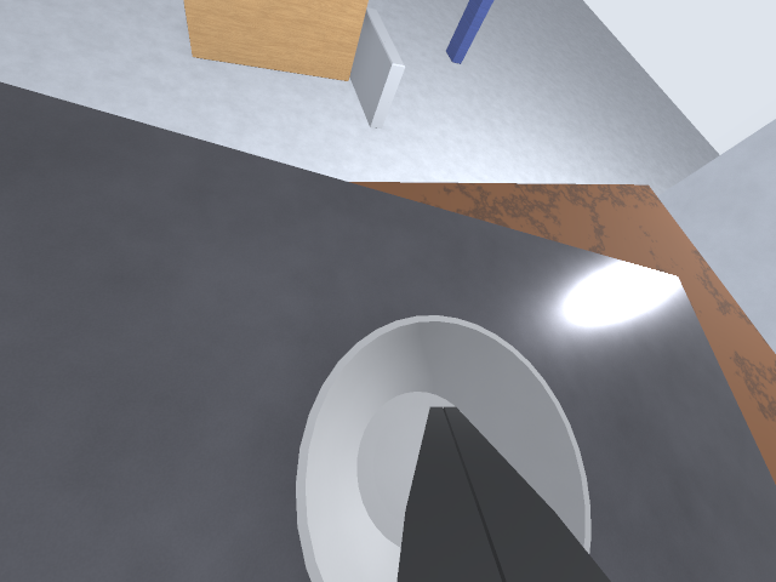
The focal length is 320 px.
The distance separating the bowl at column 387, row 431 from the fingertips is 3.8 cm.
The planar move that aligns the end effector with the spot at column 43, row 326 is 15.8 cm to the left and 3.3 cm up.
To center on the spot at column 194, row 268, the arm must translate left.
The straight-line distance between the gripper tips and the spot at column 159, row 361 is 12.0 cm.
